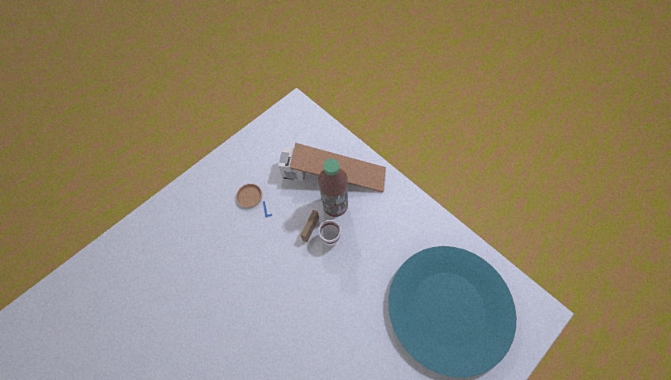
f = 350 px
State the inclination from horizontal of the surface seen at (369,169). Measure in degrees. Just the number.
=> 18
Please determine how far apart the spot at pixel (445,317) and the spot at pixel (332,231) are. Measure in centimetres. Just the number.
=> 29.6
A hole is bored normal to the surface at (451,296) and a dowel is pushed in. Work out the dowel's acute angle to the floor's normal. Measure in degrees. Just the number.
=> 0
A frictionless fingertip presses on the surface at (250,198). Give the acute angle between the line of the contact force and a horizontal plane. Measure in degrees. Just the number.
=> 90
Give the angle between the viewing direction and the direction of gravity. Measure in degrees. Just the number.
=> 26
